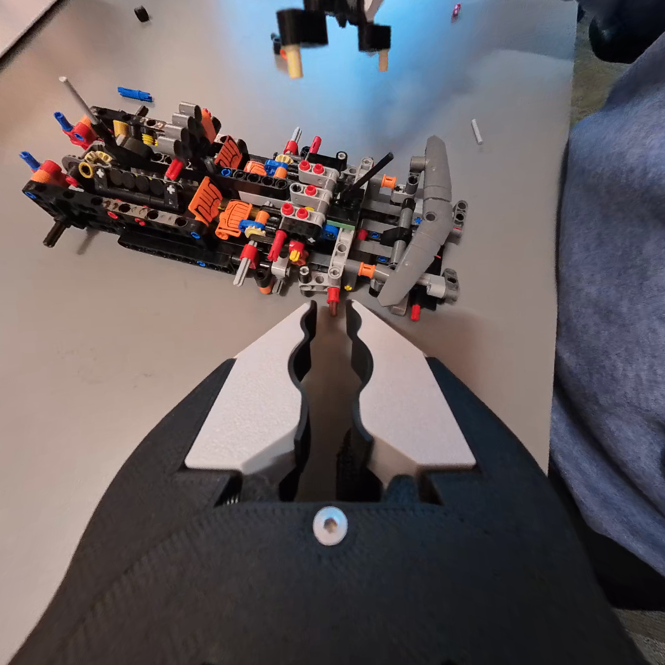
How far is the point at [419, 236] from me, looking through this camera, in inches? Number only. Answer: 5.7
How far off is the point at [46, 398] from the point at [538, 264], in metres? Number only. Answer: 0.301
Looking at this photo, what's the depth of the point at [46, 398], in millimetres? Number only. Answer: 145
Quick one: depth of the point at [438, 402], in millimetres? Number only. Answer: 78
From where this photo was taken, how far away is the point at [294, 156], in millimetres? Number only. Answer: 170
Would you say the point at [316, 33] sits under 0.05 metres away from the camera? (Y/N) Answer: N
